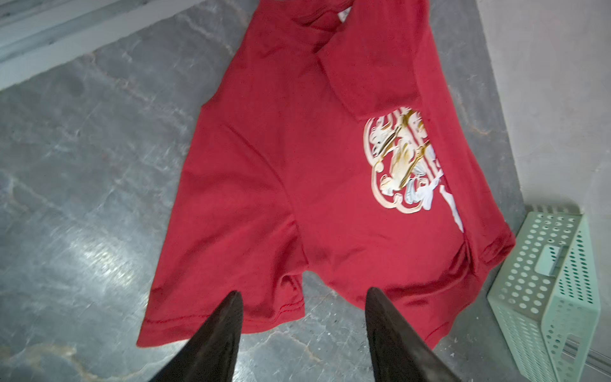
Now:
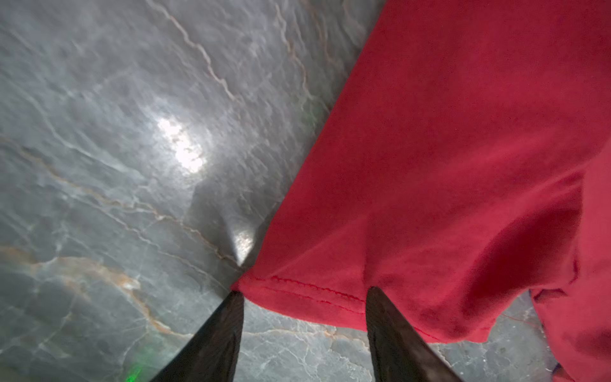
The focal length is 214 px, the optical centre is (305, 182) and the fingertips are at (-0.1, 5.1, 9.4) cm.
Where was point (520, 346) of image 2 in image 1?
[346, 316]
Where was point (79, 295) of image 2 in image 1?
[37, 370]
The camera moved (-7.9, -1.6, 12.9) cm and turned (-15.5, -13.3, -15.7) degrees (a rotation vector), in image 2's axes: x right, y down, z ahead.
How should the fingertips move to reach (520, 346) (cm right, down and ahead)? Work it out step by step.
In image 1: (346, 316)
Lens distortion: small
With the camera's turn undone = (346, 316) rotated by (15.5, 13.3, 15.7) degrees = (363, 262)
Disparity in x = 363 - 520 = -157 px
Pixels from centre = 363 - 305 = 58 px
Depth = (focal length · move right - pixels from centre · move ahead) / disparity = (214 · (-7.9) - 58 · 12.9) / (-157) = (-1690.6 - 748.2) / (-157) = -2438.8 / (-157) = 15.5 cm
Right of the camera ≈ 15.6 cm
Down from the camera ≈ 11.2 cm
From the fingertips = (right, down, depth) - fingertips = (15.6, 11.2, 15.5) - (-0.1, 5.1, 9.4) = (15.7, 6.1, 6.1) cm
Would closing now pinch that exact spot? no
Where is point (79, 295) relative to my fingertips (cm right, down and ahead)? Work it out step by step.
In image 1: (37, 370)
Lens distortion: small, but non-square pixels can throw off triangulation
Estimated depth ≈ 8.0 cm
Right of the camera ≈ -8.4 cm
Down from the camera ≈ 4.0 cm
From the fingertips = (right, down, depth) - fingertips = (-8.4, 4.0, 8.0) - (-0.1, 5.1, 9.4) = (-8.3, -1.1, -1.4) cm
Would closing now pinch that exact spot? no
